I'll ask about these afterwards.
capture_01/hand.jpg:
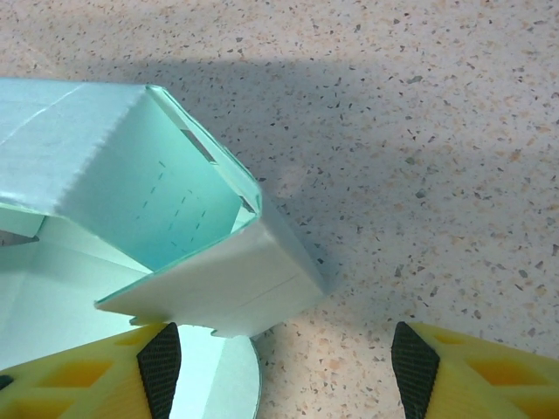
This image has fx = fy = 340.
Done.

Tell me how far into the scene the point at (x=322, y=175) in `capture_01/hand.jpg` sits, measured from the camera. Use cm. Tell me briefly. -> The depth is 17.1 centimeters.
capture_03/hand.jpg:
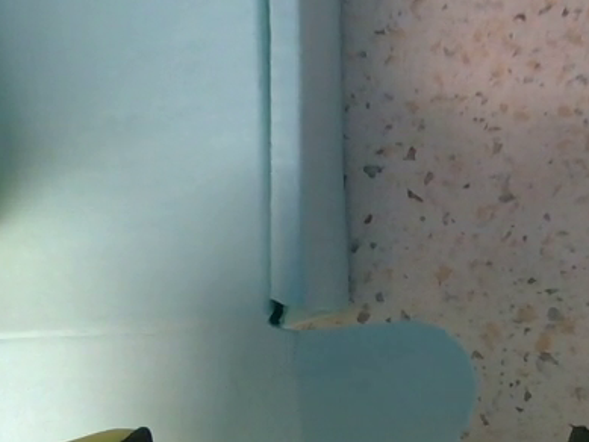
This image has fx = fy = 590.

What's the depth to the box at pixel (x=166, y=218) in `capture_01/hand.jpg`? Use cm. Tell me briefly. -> I'd estimate 8.7 centimeters.
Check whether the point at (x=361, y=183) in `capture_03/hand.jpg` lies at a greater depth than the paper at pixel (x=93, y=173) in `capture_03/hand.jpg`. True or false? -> True
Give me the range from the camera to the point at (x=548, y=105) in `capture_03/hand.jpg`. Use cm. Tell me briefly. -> That's 13.0 centimeters.
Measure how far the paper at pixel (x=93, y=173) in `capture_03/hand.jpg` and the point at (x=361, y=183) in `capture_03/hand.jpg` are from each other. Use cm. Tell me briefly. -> Estimated: 5.9 centimeters.
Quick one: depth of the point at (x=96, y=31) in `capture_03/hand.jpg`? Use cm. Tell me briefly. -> The depth is 12.3 centimeters.
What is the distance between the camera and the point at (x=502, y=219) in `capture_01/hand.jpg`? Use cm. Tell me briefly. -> It's roughly 14.4 centimeters from the lens.
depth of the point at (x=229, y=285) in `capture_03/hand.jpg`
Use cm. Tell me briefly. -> 10.7 centimeters, roughly.
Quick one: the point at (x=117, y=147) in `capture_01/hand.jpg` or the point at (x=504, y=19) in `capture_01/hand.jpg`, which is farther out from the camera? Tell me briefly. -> The point at (x=504, y=19) in `capture_01/hand.jpg` is more distant.
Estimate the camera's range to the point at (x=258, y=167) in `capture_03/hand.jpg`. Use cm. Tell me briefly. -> Maybe 10.7 centimeters.
